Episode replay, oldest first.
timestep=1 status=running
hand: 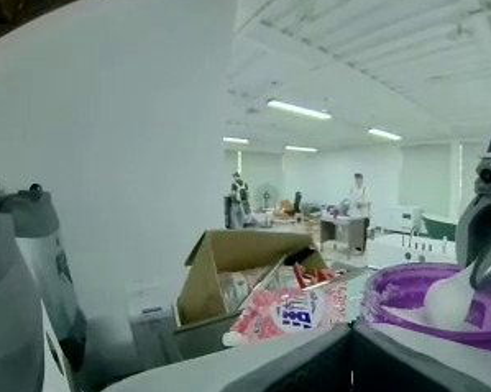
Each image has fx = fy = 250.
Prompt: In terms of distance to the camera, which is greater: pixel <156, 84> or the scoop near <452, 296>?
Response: I think pixel <156, 84>.

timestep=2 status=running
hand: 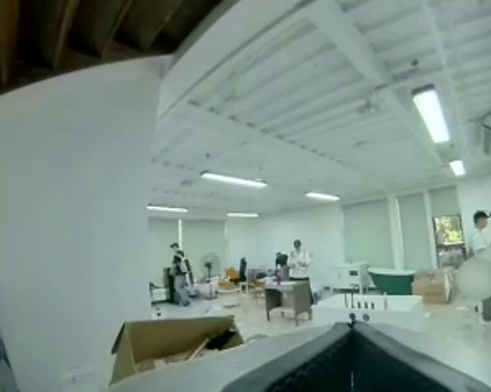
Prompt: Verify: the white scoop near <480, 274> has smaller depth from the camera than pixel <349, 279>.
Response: Yes

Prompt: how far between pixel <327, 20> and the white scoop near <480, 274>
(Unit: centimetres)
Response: ~148 centimeters

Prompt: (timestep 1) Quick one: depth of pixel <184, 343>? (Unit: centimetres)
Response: I'd say 42 centimeters.

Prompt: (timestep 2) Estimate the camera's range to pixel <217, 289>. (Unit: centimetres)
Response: It's about 590 centimeters away.

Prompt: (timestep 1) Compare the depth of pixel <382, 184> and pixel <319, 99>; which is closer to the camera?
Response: Pixel <319, 99>, by the look of it.

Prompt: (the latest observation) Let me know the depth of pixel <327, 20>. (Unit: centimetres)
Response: I'd say 117 centimeters.

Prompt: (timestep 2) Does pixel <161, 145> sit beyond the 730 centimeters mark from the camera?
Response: No

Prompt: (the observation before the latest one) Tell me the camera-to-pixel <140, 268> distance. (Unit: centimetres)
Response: About 131 centimeters from the camera.

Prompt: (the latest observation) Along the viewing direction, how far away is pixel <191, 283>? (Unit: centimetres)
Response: Its depth is about 608 centimeters.

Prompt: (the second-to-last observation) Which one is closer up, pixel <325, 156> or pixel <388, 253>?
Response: Looks like pixel <388, 253>.

